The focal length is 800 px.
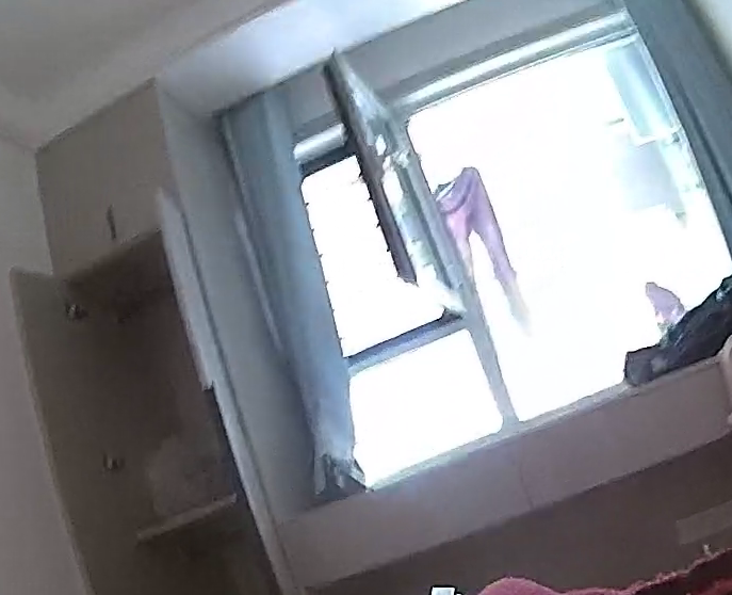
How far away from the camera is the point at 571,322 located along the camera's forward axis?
286.2cm

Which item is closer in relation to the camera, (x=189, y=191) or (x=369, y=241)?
(x=189, y=191)

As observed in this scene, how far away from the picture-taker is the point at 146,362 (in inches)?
113.68

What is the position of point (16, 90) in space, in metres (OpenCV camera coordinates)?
(-1.302, -0.794, 2.711)

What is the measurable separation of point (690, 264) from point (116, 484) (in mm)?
2111

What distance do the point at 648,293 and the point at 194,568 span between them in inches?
73.52

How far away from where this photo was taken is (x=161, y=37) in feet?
8.857

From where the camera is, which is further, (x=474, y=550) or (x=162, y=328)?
(x=162, y=328)

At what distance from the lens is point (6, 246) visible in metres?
2.450

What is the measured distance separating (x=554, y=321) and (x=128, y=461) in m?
1.583

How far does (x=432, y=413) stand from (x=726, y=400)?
1.171 metres

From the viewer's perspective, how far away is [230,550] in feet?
9.108

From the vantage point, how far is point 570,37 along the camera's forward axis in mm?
2882

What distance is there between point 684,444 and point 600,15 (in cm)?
171.8

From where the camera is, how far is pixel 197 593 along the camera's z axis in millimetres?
2541

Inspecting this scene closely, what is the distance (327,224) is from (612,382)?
48.17 inches

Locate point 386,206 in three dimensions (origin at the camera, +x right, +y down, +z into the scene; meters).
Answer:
(0.058, -0.276, 2.427)

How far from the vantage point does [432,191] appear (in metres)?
3.035

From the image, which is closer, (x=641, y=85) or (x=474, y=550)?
(x=474, y=550)

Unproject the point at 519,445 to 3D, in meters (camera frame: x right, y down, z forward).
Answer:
(0.406, 0.390, 2.080)

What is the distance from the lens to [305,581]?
2173 mm
